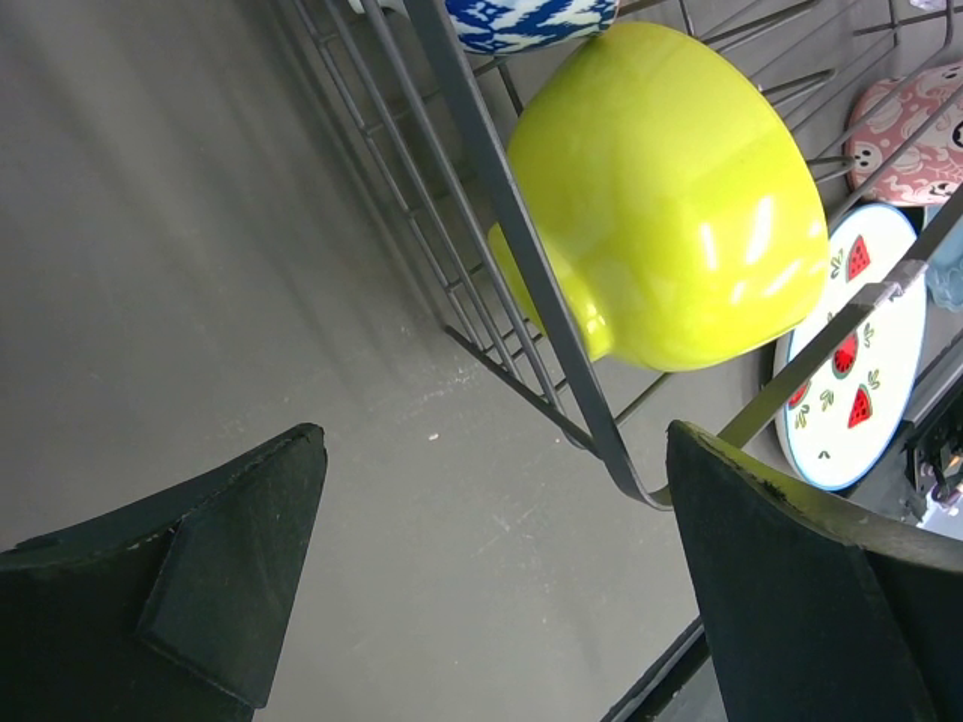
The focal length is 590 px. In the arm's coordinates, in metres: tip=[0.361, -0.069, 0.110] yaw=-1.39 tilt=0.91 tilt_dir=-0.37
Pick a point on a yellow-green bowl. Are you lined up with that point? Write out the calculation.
Yellow-green bowl: at (670, 194)
Where the gripper would land if it went straight down: (359, 385)
Error right in the image ≈ 0.033 m
Error up in the image ≈ 0.059 m
Image right, in the arm's axes = (cos(yaw), sin(yaw)) = (cos(-1.39), sin(-1.39)) = (0.180, -0.984)
Image up, in the arm's axes = (-sin(yaw), cos(yaw)) = (0.984, 0.180)
Move = error right · image right + error up · image up = 0.033 · (0.180, -0.984) + 0.059 · (0.984, 0.180) = (0.064, -0.022) m
Target = tip + move = (0.361, -0.069) + (0.064, -0.022) = (0.425, -0.091) m
Distance to move = √(0.064² + (-0.022)²) = 0.068 m
Lined up (within 0.02 m)? 0.068 ≥ 0.02, so no
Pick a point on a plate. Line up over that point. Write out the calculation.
Plate: at (837, 421)
Where the gripper would land if it went straight down: (359, 385)
Error right in the image ≈ 0.379 m
Error up in the image ≈ -0.067 m
Image right, in the arm's axes = (cos(yaw), sin(yaw)) = (cos(-1.39), sin(-1.39)) = (0.180, -0.984)
Image up, in the arm's axes = (-sin(yaw), cos(yaw)) = (0.984, 0.180)
Move = error right · image right + error up · image up = 0.379 · (0.180, -0.984) + (-0.067) · (0.984, 0.180) = (0.002, -0.385) m
Target = tip + move = (0.361, -0.069) + (0.002, -0.385) = (0.363, -0.454) m
Distance to move = √(0.002² + (-0.385)²) = 0.385 m
Lined up to begin with (within 0.02 m)? 0.385 ≥ 0.02, so no
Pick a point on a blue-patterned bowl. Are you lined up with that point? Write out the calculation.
Blue-patterned bowl: at (489, 26)
Where the gripper would land if it went straight down: (359, 385)
Error right in the image ≈ 0.003 m
Error up in the image ≈ 0.100 m
Image right, in the arm's axes = (cos(yaw), sin(yaw)) = (cos(-1.39), sin(-1.39)) = (0.180, -0.984)
Image up, in the arm's axes = (-sin(yaw), cos(yaw)) = (0.984, 0.180)
Move = error right · image right + error up · image up = 0.003 · (0.180, -0.984) + 0.100 · (0.984, 0.180) = (0.099, 0.015) m
Target = tip + move = (0.361, -0.069) + (0.099, 0.015) = (0.460, -0.054) m
Distance to move = √(0.099² + 0.015²) = 0.100 m
Lined up (within 0.02 m)? 0.100 ≥ 0.02, so no
